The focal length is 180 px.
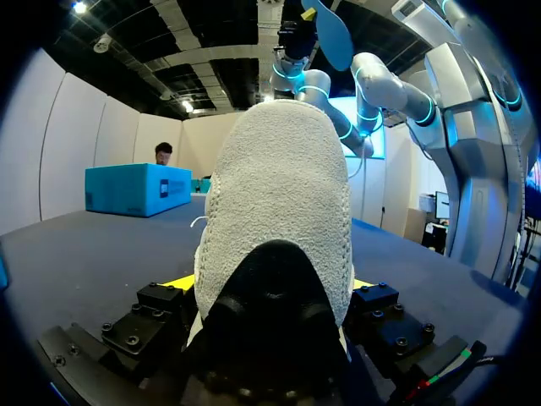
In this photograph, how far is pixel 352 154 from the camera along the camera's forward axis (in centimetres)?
152.6

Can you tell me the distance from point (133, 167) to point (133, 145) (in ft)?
7.75

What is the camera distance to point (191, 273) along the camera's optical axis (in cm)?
17.4

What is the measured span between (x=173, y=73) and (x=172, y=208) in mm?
4479

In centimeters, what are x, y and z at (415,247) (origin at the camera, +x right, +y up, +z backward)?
(30.8, -8.4, -27.6)

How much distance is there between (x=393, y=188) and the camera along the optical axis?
231.5cm

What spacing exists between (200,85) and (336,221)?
207.70 inches

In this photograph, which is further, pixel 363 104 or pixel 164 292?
pixel 363 104

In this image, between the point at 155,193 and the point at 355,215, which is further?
the point at 355,215

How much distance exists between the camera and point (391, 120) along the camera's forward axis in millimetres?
2547

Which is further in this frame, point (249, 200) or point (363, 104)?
point (363, 104)

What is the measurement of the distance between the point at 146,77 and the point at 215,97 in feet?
6.96

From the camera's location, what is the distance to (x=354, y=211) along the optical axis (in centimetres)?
225.6

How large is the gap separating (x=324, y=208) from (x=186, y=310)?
7.7 cm

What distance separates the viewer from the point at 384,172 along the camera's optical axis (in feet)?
7.07

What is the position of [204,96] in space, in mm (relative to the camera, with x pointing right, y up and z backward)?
(-1837, 3164, -4185)

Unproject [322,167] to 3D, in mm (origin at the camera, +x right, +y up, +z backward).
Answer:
(22, 16, -69)

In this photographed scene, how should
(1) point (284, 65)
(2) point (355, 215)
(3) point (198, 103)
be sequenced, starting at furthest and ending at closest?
(3) point (198, 103) → (2) point (355, 215) → (1) point (284, 65)

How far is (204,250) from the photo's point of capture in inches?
2.52

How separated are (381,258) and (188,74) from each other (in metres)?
4.90

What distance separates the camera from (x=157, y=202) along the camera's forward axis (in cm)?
44.3

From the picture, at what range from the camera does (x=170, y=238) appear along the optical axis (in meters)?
0.27

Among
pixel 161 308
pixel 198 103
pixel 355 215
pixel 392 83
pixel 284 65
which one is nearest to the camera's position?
pixel 161 308
